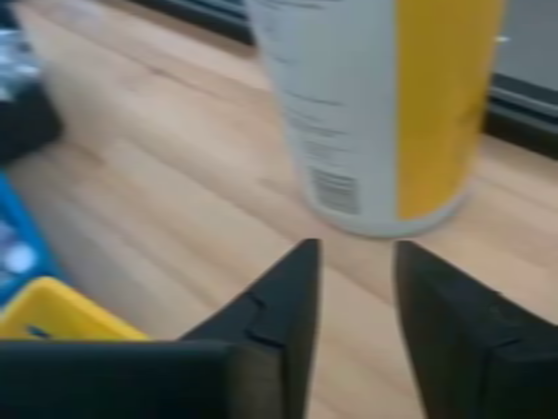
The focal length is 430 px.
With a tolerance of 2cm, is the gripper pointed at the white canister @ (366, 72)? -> no
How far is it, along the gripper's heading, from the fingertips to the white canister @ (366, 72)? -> 6.2cm
